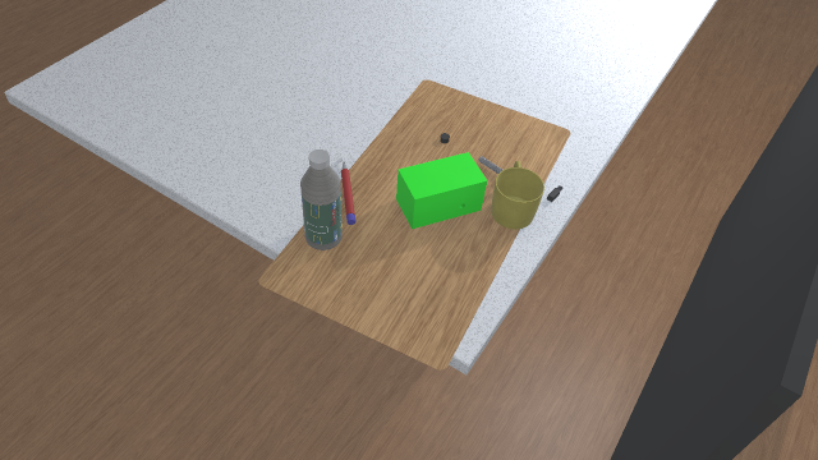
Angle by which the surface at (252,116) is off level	0°
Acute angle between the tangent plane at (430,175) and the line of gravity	90°
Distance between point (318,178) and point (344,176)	20 cm
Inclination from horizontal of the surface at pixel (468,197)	89°
